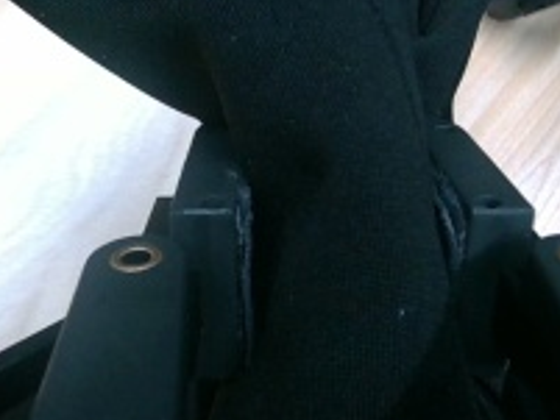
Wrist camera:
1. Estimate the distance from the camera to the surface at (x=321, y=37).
roughly 8.9 cm
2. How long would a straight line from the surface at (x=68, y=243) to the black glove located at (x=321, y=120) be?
roughly 18.7 cm
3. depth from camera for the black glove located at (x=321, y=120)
roughly 8.8 cm
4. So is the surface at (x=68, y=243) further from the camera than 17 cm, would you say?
yes
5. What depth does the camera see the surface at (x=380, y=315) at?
roughly 8.0 cm
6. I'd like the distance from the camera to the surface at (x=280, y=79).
roughly 9.0 cm
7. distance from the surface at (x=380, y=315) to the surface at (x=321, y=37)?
roughly 4.1 cm
